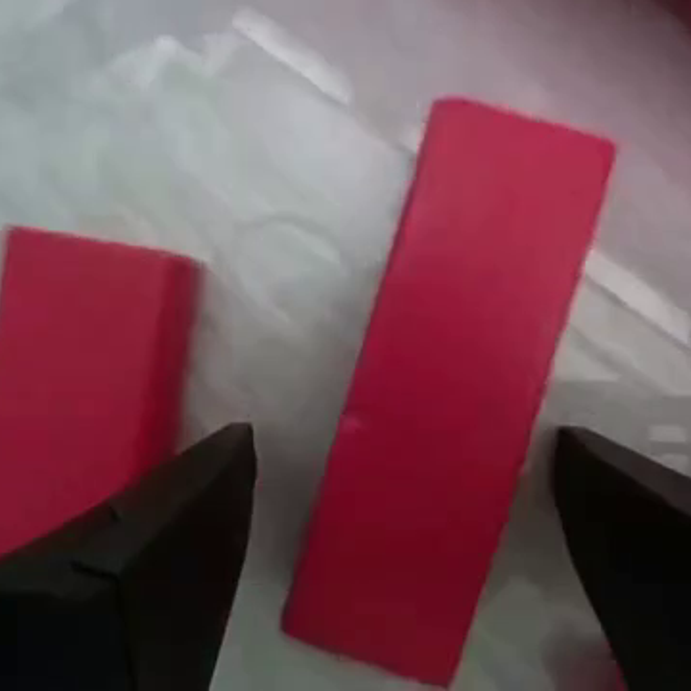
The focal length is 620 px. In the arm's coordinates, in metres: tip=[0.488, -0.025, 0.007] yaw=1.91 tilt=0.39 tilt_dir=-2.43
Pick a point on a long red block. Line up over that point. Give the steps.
Long red block: pixel (455, 375)
Spot straight below the gripper: (413, 452)
Offset right in the image ≈ 0.007 m
Offset up in the image ≈ 0.014 m
Image right, in the arm's axes = (cos(yaw), sin(yaw)) = (cos(1.91), sin(1.91)) = (-0.333, 0.943)
Image up, in the arm's axes = (-sin(yaw), cos(yaw)) = (-0.943, -0.333)
Move = offset right × image right + offset up × image up = 0.007 × (-0.333, 0.943) + 0.014 × (-0.943, -0.333) = (-0.016, 0.002) m
New position = tip + move = (0.488, -0.025) + (-0.016, 0.002) = (0.472, -0.023) m
Distance to move = √((-0.016)² + 0.002²) = 0.016 m
Lined up before moving (within 0.02 m)? 0.016 < 0.02, so yes
